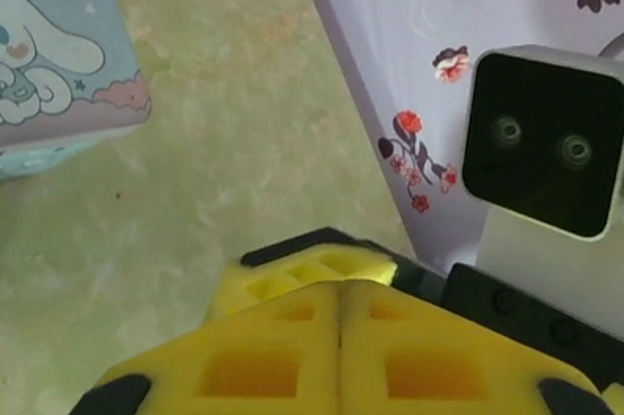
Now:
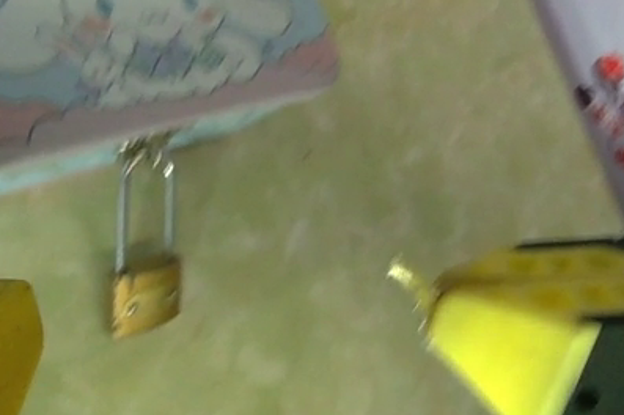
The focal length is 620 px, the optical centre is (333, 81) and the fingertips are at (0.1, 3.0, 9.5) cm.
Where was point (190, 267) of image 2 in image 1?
out of view
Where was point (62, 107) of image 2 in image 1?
out of view
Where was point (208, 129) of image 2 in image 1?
[13, 165]
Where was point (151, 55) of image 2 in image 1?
out of view
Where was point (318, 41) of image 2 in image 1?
[131, 82]
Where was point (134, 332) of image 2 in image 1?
out of view
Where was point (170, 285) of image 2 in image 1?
out of view
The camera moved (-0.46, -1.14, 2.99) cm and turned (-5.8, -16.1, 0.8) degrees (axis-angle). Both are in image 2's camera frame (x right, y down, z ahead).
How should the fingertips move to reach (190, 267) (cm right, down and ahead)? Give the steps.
In image 1: out of view, so can't triangulate
Depth by eye ≈ 27.7 cm
Right of the camera = (x - centre x) · depth / focal length = (190 - 333) · 27.7 / 620 = -6.4 cm
Down from the camera = (y - centre y) · depth / focal length = (267 - 81) · 27.7 / 620 = 8.3 cm
Offset = (right, down, depth) - fingertips = (-6.4, 8.3, 27.7) - (0.1, 3.0, 9.5) = (-6.5, 5.3, 18.2) cm
Between the fingers? no
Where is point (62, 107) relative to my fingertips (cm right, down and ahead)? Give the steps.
In image 1: out of view, so can't triangulate
Depth by eye ≈ 18.8 cm
Right of the camera = (x - centre x) · depth / focal length = (62 - 333) · 18.8 / 620 = -8.2 cm
Down from the camera = (y - centre y) · depth / focal length = (107 - 81) · 18.8 / 620 = 0.8 cm
Offset = (right, down, depth) - fingertips = (-8.2, 0.8, 18.8) - (0.1, 3.0, 9.5) = (-8.3, -2.2, 9.3) cm
Between the fingers? no
